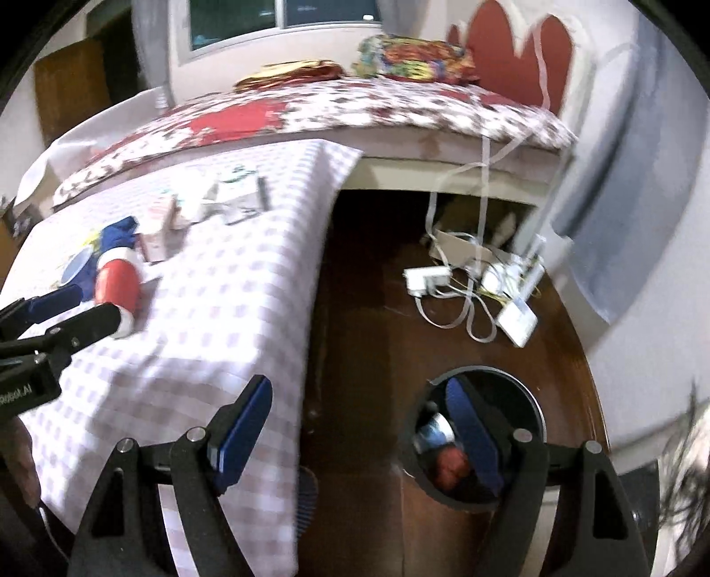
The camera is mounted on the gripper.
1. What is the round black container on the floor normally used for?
Holding rubbish
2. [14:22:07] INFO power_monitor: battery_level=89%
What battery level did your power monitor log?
89%
3. how far between point (298, 296) and the black round bin @ (510, 399)
About 40 cm.
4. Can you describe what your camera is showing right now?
A bedroom with a bed under a window, a table with a checked cloth holding a few small items, white cables hanging down to a dark floor, and a round black bin, with black gripper parts in the foreground.
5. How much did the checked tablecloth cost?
I can't tell its price from a photo.
